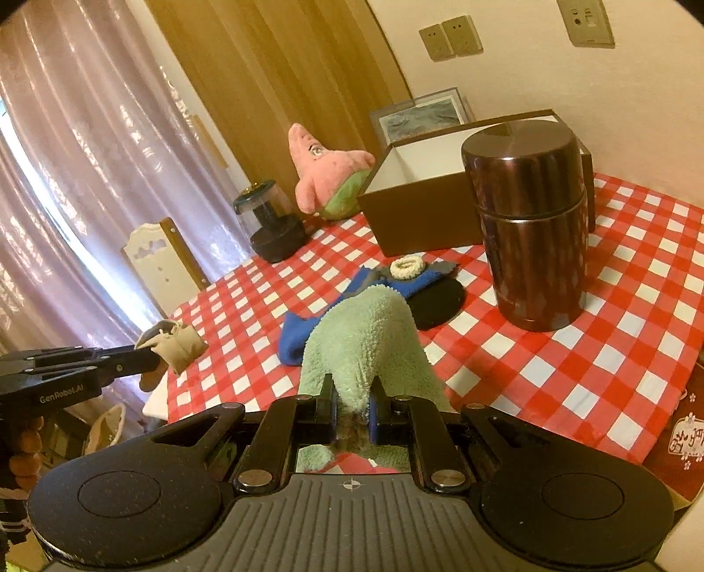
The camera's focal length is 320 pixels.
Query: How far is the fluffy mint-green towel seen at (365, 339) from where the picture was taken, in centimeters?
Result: 12.5
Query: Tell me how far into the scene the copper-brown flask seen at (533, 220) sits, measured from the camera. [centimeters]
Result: 22.9
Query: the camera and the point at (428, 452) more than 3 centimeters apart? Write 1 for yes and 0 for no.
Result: 1
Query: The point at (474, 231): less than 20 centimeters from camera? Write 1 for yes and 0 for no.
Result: 0
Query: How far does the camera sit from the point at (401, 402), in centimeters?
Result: 9.3
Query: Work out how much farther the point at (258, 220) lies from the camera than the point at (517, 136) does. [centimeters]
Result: 44.0
